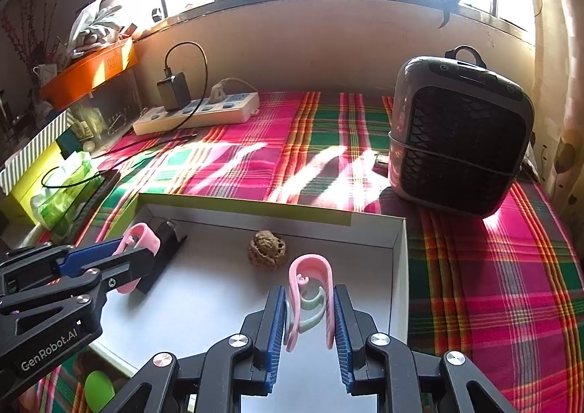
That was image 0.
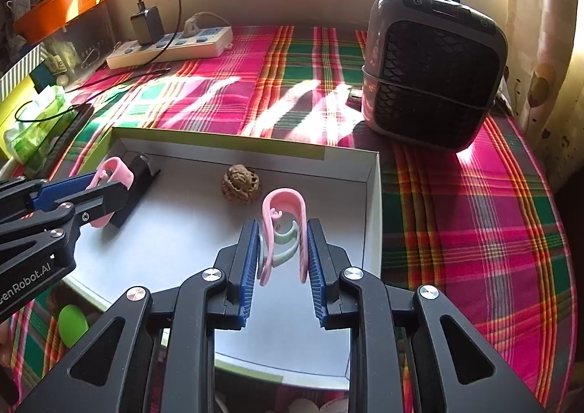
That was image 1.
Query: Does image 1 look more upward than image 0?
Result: No
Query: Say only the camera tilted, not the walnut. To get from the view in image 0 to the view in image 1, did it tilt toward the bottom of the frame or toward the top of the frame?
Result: Toward the bottom of the frame
